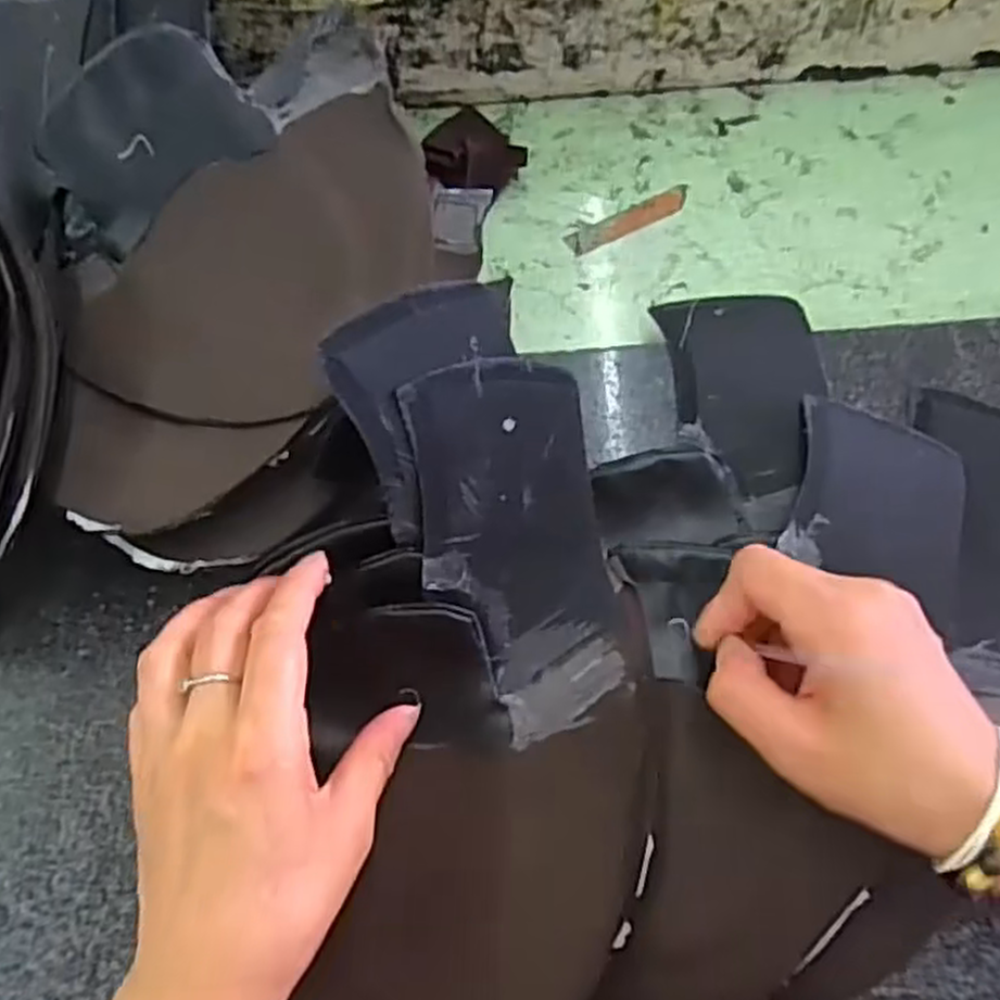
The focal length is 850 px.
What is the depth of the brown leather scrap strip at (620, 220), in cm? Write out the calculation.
Edge pixels: (567, 246), (687, 194)
Physical size ≈ 7.2 cm
Apparent size = √((687 − 567)² + (246 − 194)²) = 131 px
Depth = focal length × physical size ÷ apparent size = 850 × 7.2 ÷ 131 = 46.7 cm
